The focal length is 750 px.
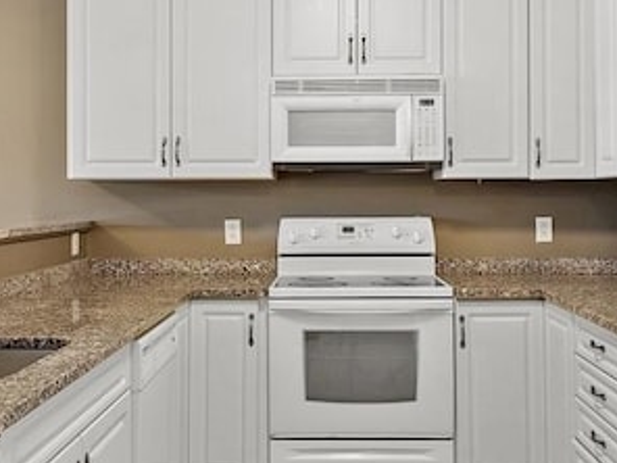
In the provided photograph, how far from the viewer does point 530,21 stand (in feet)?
10.8

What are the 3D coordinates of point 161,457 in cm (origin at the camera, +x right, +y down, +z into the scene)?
(-51, 78, 266)

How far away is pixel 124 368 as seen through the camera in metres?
2.20

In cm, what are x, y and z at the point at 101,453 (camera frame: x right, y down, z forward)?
(-53, 57, 196)

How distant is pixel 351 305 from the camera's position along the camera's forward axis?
3.04 metres

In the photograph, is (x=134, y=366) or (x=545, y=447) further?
(x=545, y=447)

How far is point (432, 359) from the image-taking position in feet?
9.98

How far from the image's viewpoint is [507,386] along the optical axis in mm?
3093

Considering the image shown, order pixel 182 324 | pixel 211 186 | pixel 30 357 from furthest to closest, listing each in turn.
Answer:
pixel 211 186
pixel 182 324
pixel 30 357

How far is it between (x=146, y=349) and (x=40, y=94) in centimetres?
189

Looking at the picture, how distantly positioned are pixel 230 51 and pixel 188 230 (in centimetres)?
93

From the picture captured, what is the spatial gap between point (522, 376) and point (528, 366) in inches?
2.0

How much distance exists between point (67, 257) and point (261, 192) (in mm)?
947

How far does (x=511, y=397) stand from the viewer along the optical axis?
310 cm

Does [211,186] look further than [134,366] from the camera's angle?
Yes

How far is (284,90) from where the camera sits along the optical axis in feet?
10.8

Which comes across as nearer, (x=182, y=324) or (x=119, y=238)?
(x=182, y=324)

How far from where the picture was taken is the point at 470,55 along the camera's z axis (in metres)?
3.29

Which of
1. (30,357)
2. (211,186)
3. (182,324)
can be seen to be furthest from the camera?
(211,186)

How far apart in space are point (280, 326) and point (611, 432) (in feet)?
4.24

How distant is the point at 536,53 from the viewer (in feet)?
10.8

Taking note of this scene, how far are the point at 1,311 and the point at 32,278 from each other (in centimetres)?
53

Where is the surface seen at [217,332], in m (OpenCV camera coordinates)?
(-0.37, 0.42, 3.15)
